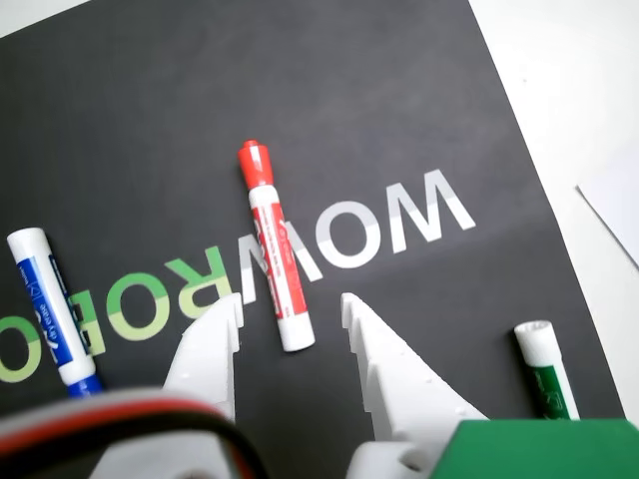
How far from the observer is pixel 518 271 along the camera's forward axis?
0.171 metres

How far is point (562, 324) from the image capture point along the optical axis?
6.52 inches

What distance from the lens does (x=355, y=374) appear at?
16.8 cm

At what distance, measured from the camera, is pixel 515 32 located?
7.49 inches

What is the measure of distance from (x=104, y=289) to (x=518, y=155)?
0.319 meters

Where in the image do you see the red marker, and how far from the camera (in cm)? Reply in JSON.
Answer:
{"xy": [275, 249], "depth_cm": 16.3}

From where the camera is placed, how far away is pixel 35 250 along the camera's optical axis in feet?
0.549

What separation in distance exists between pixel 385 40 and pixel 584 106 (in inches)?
6.26

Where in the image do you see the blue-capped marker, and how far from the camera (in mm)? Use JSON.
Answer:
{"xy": [50, 309], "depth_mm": 163}

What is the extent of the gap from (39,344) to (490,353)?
31.7 cm

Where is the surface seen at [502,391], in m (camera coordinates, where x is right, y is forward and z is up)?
(0.127, 0.163, -0.102)

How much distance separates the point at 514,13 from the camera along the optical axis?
192 millimetres

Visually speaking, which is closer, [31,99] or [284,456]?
[284,456]

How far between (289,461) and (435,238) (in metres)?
0.182

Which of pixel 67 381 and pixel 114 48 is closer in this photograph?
pixel 67 381

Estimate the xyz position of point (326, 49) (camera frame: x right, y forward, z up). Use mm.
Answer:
(12, 195, 151)

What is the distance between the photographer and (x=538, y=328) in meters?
0.152

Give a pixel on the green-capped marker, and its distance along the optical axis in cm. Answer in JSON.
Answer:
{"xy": [546, 366], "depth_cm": 15.1}

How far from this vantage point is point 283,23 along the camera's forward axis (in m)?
0.198
